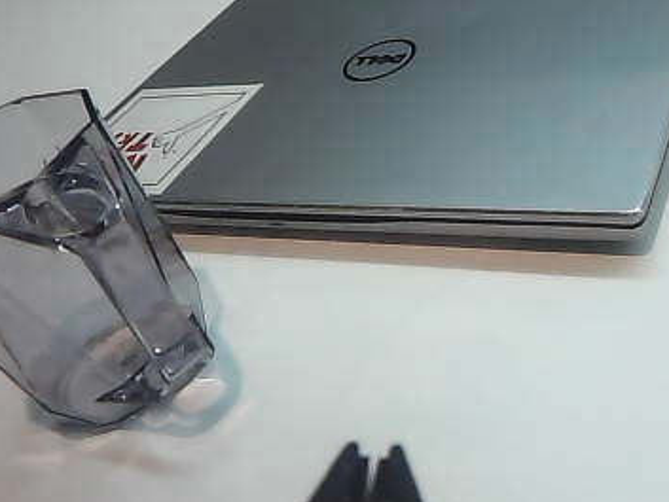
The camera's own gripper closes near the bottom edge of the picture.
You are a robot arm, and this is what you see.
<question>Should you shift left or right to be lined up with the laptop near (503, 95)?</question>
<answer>right</answer>
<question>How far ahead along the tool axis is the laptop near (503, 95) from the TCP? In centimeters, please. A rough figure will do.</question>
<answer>27 centimeters</answer>
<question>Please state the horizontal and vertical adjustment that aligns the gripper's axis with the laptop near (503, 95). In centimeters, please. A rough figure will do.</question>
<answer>right: 2 centimeters, then down: 10 centimeters</answer>
